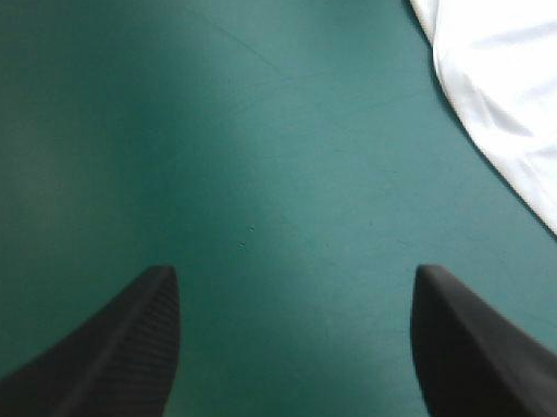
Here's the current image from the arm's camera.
measured depth of point (60, 84) (mm) = 463
point (111, 14) depth estimate (mm) = 478
sensor-to-T-shirt @ (548, 71) distance (mm) = 409
point (205, 19) range from camera (mm) = 465
distance from camera to point (374, 373) (mm) = 366
range to point (425, 86) (mm) = 422
3D distance between point (60, 84) and the T-shirt @ (548, 71) (mm) = 401
